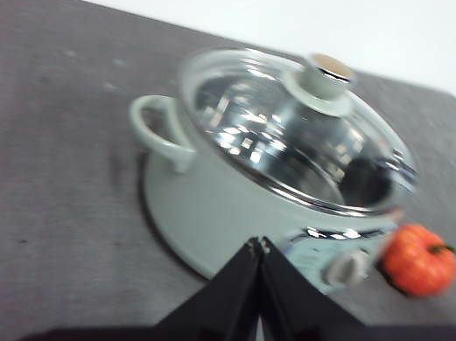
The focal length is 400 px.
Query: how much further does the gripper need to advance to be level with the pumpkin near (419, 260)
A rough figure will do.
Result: It's 10 in.
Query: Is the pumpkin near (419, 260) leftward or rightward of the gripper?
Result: right
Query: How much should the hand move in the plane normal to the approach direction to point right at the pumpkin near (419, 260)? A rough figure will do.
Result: Move the gripper 7 in right and 7 in down.
